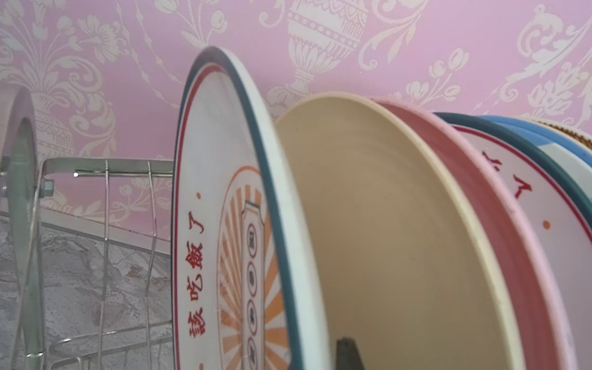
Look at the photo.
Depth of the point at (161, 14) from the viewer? Its depth is about 37.8 cm.
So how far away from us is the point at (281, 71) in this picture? It's about 41.2 cm away.
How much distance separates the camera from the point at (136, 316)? About 50.5 cm.
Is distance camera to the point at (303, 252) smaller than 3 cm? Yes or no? no
